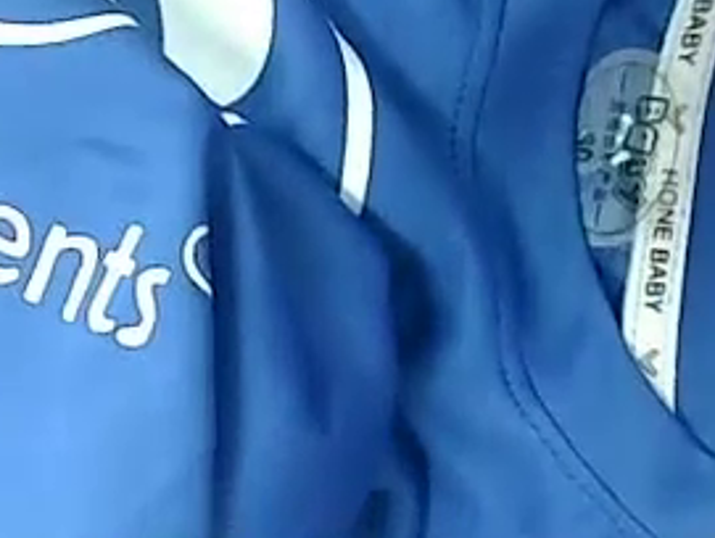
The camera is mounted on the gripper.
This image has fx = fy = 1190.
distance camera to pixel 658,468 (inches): 9.6
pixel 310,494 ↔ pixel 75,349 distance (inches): 1.8
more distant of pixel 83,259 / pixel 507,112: pixel 507,112
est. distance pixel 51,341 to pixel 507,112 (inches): 3.9
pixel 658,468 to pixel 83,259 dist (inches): 4.8
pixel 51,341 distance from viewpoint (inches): 7.8
